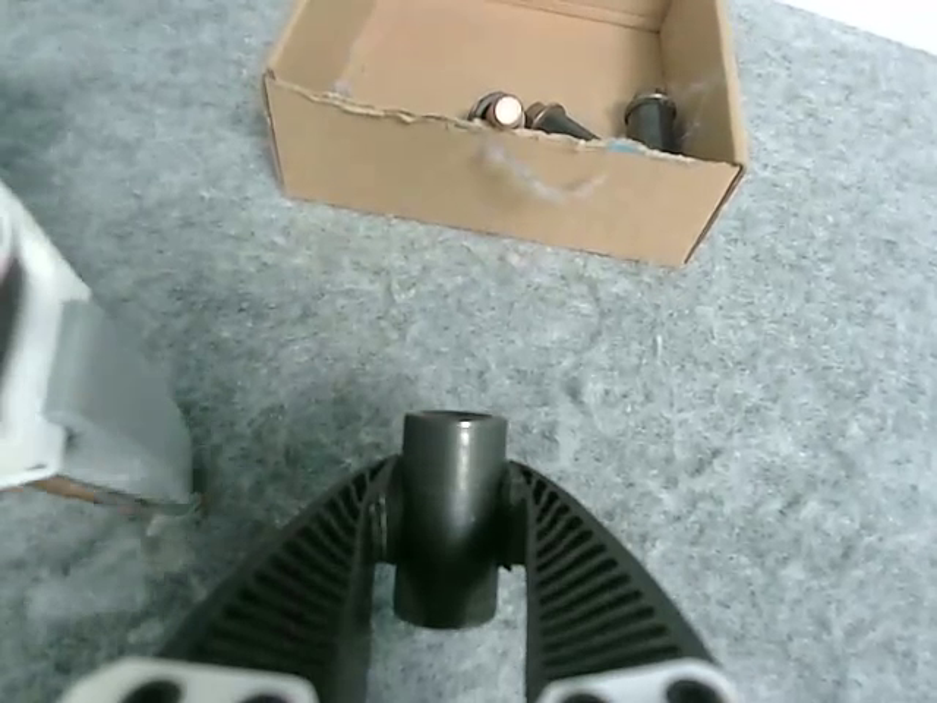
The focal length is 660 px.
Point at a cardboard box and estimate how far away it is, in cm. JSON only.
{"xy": [372, 81], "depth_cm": 27.7}
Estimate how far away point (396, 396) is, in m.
0.20
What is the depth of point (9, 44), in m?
0.26
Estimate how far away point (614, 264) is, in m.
0.24
